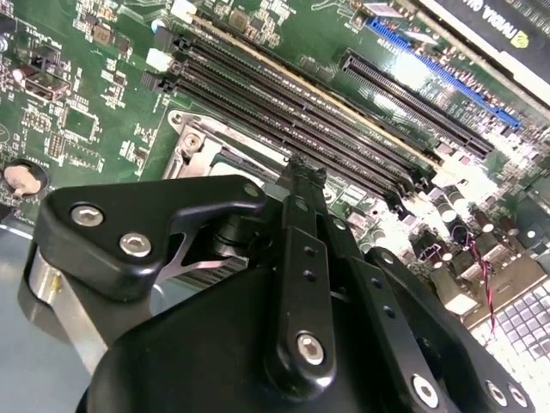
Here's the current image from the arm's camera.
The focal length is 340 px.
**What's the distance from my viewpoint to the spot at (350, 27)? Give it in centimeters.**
15.1 cm from the camera.

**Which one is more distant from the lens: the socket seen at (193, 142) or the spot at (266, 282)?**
The socket seen at (193, 142) lies farther out.

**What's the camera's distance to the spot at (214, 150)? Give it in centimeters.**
17.8 cm or so.

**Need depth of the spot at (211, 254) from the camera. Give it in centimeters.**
10.8 cm from the camera.

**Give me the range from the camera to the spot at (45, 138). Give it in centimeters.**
Around 18.7 cm.

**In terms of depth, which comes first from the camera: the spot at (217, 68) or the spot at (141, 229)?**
Should be the spot at (141, 229).

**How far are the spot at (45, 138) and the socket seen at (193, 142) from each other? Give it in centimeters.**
The distance is about 8.5 cm.

